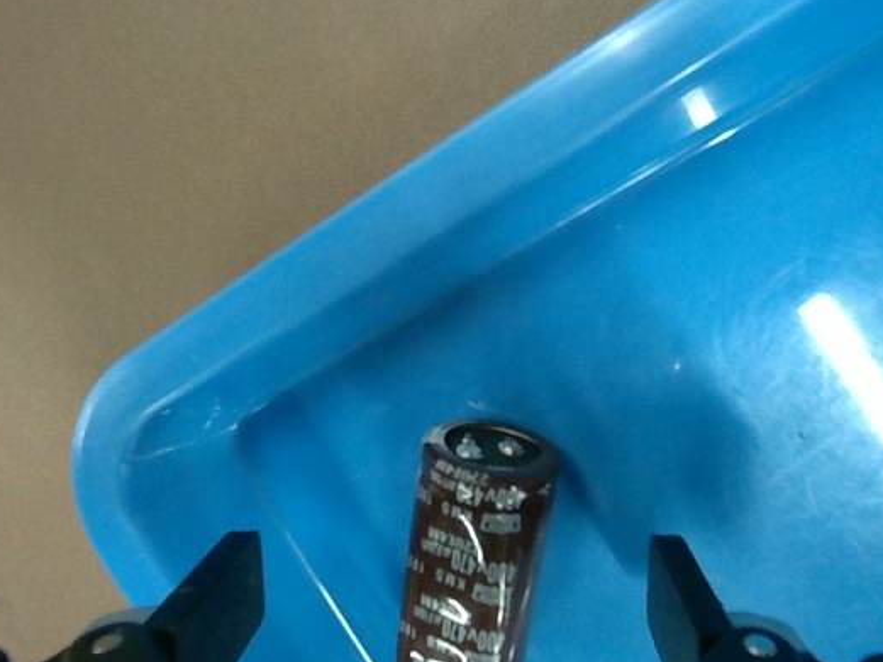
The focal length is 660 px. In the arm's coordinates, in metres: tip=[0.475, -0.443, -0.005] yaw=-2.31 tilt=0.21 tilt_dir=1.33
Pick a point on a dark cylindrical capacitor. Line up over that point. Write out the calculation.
Dark cylindrical capacitor: at (485, 488)
Where the gripper would land: (455, 570)
Error right in the image ≈ 0.014 m
Error up in the image ≈ 0.035 m
Image right, in the arm's axes = (cos(yaw), sin(yaw)) = (cos(-2.31), sin(-2.31)) = (-0.674, -0.739)
Image up, in the arm's axes = (-sin(yaw), cos(yaw)) = (0.739, -0.674)
Move = error right × image right + error up × image up = 0.014 × (-0.674, -0.739) + 0.035 × (0.739, -0.674) = (0.016, -0.034) m
Goal = tip + move = (0.475, -0.443) + (0.016, -0.034) = (0.491, -0.477) m
Distance to move = √(0.016² + (-0.034)²) = 0.038 m
Already lined up (within 0.02 m)? 0.038 ≥ 0.02, so no
